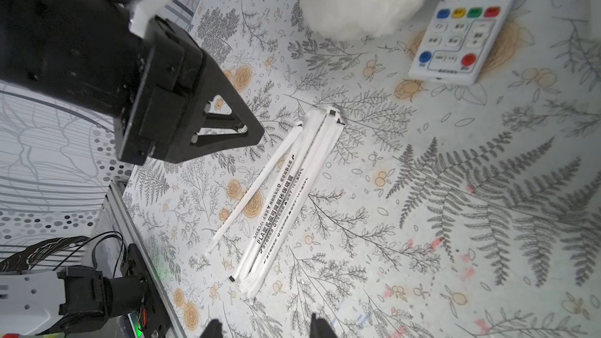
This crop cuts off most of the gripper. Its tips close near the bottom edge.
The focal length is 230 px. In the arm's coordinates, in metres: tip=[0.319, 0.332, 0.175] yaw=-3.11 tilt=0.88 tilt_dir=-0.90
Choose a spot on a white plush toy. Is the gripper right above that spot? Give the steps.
White plush toy: at (340, 14)
Spot straight below the gripper: (366, 286)
Error right in the picture ≈ 0.013 m (measured in the arm's xy plane; from this camera angle, the point appears left of the landing spot)
Error up in the picture ≈ 0.217 m
Picture right, in the arm's axes = (cos(yaw), sin(yaw)) = (cos(-3.11), sin(-3.11)) = (-1.000, -0.032)
Picture up, in the arm's axes = (-sin(yaw), cos(yaw)) = (0.032, -1.000)
Move = error right × picture right + error up × picture up = 0.013 × (-1.000, -0.032) + 0.217 × (0.032, -1.000) = (-0.006, -0.217) m
Goal = tip + move = (0.319, 0.332) + (-0.006, -0.217) = (0.313, 0.115) m
Length of the move = √((-0.006)² + (-0.217)²) = 0.217 m
Lined up (within 0.02 m)? 0.217 ≥ 0.02, so no
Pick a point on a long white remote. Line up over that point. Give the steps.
Long white remote: at (472, 12)
Spot straight below the gripper: (366, 286)
Error right in the picture ≈ 0.100 m
Error up in the picture ≈ 0.199 m
Picture right, in the arm's axes = (cos(yaw), sin(yaw)) = (cos(-3.11), sin(-3.11)) = (-1.000, -0.032)
Picture up, in the arm's axes = (-sin(yaw), cos(yaw)) = (0.032, -1.000)
Move = error right × picture right + error up × picture up = 0.100 × (-1.000, -0.032) + 0.199 × (0.032, -1.000) = (-0.094, -0.202) m
Goal = tip + move = (0.319, 0.332) + (-0.094, -0.202) = (0.225, 0.130) m
Length of the move = √((-0.094)² + (-0.202)²) = 0.223 m
Lined up before the move (within 0.02 m)? 0.223 ≥ 0.02, so no
